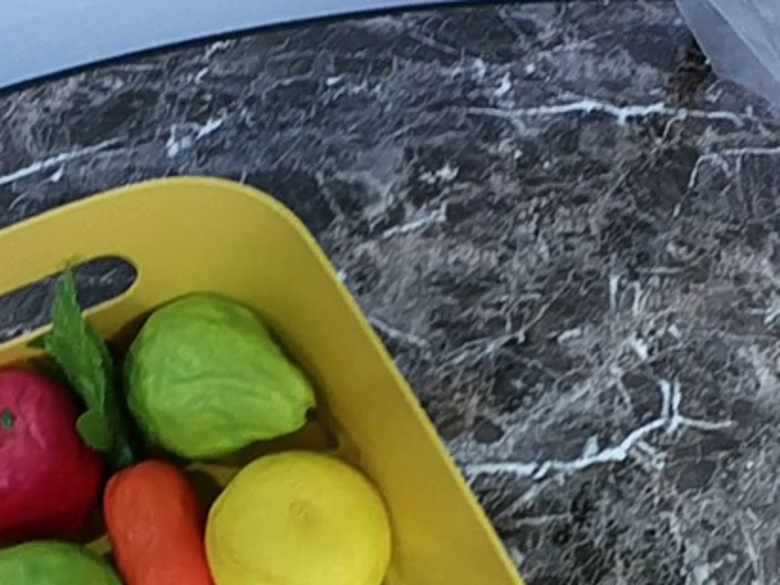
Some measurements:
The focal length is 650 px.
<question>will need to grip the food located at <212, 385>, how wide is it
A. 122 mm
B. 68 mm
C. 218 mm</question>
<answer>B</answer>
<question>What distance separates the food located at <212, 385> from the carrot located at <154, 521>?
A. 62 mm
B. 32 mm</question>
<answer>A</answer>
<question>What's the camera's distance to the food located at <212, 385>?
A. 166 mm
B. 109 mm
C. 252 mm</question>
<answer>C</answer>
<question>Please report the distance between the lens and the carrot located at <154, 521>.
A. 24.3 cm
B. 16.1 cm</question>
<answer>A</answer>
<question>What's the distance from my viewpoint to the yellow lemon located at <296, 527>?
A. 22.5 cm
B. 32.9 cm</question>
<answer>A</answer>
